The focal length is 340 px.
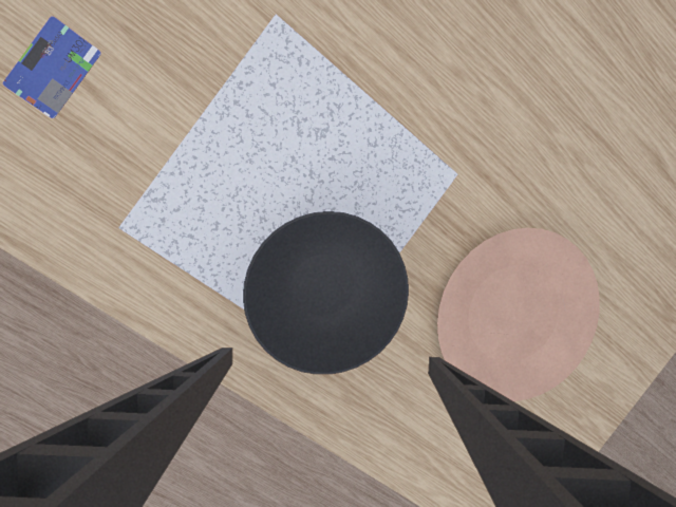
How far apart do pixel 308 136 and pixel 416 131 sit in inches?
5.21

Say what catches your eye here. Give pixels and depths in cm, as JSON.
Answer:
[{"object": "card", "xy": [52, 68], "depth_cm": 34.2}, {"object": "plate", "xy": [520, 312], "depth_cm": 46.1}, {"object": "bowl", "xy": [325, 293], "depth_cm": 41.2}]

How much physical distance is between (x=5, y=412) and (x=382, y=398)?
54.44 inches

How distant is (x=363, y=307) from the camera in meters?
0.414

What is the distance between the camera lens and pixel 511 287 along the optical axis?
0.454 metres

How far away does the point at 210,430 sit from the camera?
1235 mm

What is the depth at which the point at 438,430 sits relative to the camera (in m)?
0.468

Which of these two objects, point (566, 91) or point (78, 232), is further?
point (566, 91)

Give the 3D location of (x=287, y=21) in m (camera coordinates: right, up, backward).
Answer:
(-0.056, 0.257, -0.373)

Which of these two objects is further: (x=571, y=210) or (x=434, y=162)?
(x=571, y=210)

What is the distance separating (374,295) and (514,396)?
251mm

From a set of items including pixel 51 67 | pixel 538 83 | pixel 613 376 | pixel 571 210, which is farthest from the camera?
pixel 613 376

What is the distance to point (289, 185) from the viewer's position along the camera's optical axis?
393 millimetres

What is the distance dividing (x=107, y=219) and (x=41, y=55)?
0.171 meters

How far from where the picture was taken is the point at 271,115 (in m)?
0.380

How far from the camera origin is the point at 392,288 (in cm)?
39.2

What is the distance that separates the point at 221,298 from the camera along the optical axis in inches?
15.69

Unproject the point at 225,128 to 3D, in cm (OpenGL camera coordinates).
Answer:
(-12.5, 13.9, -37.4)
